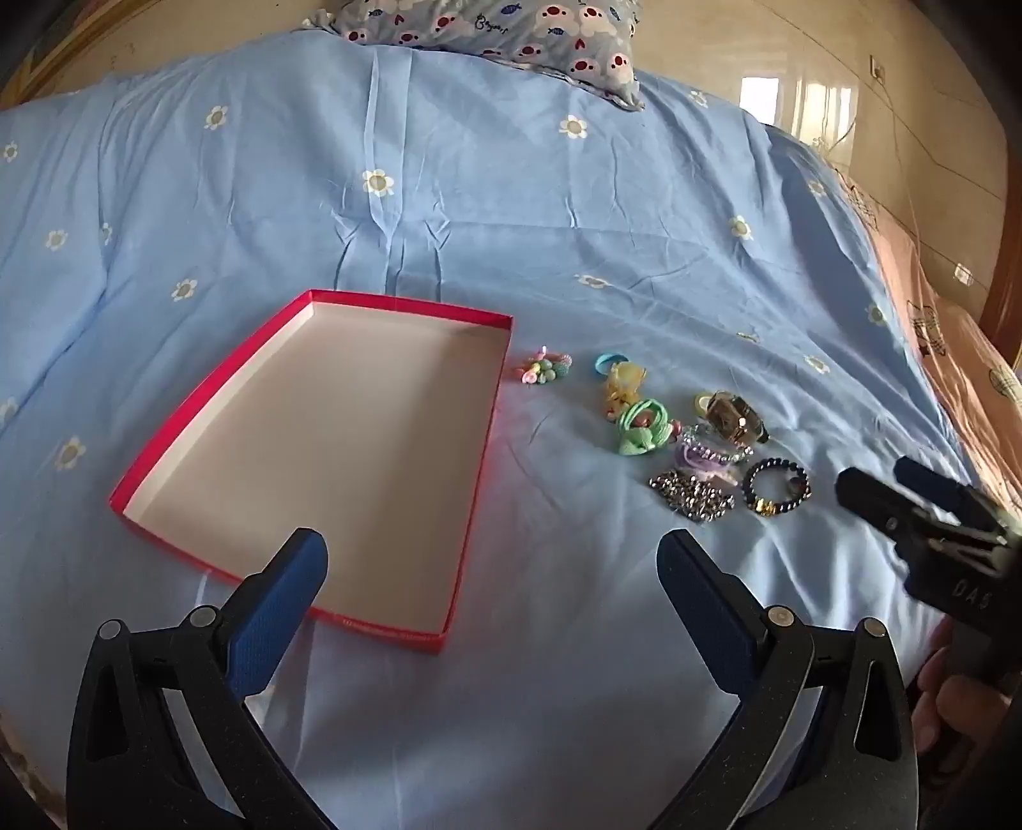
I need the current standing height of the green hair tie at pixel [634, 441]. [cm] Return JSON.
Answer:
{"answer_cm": 1.7}
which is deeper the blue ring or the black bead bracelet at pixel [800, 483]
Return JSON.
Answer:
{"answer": "blue ring"}
